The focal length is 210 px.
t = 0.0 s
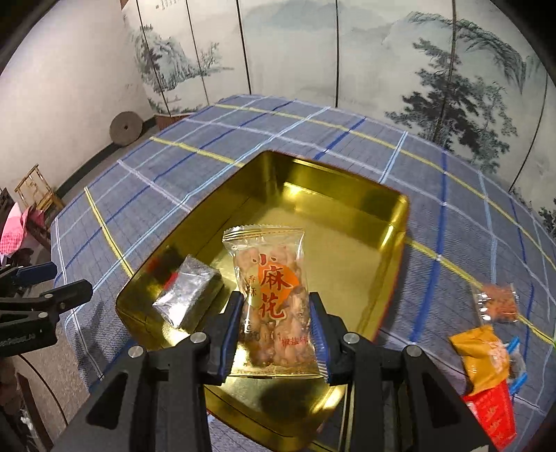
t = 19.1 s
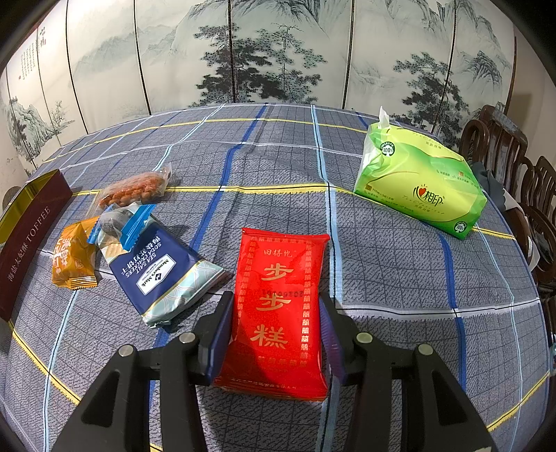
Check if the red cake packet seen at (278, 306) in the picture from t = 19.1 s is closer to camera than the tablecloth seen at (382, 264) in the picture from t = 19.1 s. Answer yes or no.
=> yes
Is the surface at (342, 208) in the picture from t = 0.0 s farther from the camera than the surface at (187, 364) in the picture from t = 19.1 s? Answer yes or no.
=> yes
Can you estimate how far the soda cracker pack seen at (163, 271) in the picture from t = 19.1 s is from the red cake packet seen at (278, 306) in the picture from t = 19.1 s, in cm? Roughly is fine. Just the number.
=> 7
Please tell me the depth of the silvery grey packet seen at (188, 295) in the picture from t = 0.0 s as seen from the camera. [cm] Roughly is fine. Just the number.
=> 16
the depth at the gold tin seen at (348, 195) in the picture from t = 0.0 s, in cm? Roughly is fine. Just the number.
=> 23
